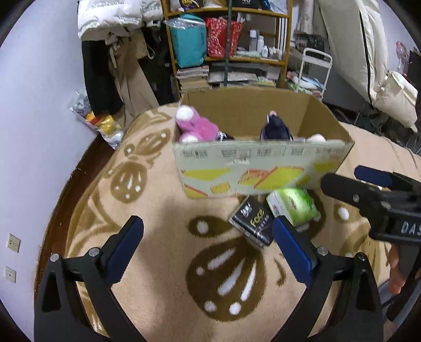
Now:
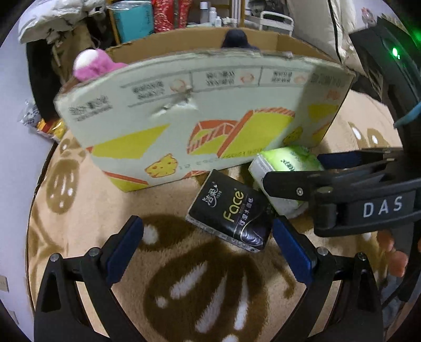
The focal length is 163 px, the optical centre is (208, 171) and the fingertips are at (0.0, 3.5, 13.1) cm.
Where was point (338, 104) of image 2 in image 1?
[339, 162]
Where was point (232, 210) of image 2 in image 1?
[255, 220]
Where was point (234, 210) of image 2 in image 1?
[256, 220]
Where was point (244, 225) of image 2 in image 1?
[260, 230]
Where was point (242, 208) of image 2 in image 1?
[261, 220]
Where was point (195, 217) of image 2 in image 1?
[235, 221]
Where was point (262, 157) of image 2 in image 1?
[277, 192]
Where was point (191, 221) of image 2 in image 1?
[232, 222]
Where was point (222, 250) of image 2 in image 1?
[245, 243]
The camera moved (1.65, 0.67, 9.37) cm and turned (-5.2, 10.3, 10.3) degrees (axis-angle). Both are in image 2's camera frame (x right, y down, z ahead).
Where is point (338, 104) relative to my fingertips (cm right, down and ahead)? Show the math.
In image 1: (339, 162)
Lens distortion: large, but it has little effect on this depth
With the camera's turn undone = (339, 162) rotated by (5.2, -10.3, -10.3) degrees = (294, 130)
Shift in x = 294 - 338 = -44 px
Pixels from centre = 294 - 208 = 86 px
Depth = (focal length · move right - pixels from centre · move ahead) / shift = (163 · 1.65 - 86 · 9.37) / (-44) = (268.95 - 805.82) / (-44) = -536.87 / (-44) = 12.2 cm
Right of the camera ≈ 14.1 cm
Down from the camera ≈ -7.2 cm
Offset = (right, down, depth) - fingertips = (14.1, -7.2, 12.2) - (0.0, 3.5, 13.1) = (14.1, -10.7, -0.9) cm
Between the fingers? no
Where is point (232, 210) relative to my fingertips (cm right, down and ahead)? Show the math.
In image 1: (255, 220)
Lens distortion: too large to triangulate
Depth by eye ≈ 11.5 cm
Right of the camera = (x - centre x) · depth / focal length = (232 - 208) · 11.5 / 163 = 1.7 cm
Down from the camera = (y - centre y) · depth / focal length = (210 - 171) · 11.5 / 163 = 2.8 cm
Offset = (right, down, depth) - fingertips = (1.7, 2.8, 11.5) - (0.0, 3.5, 13.1) = (1.7, -0.7, -1.6) cm
Between the fingers? maybe
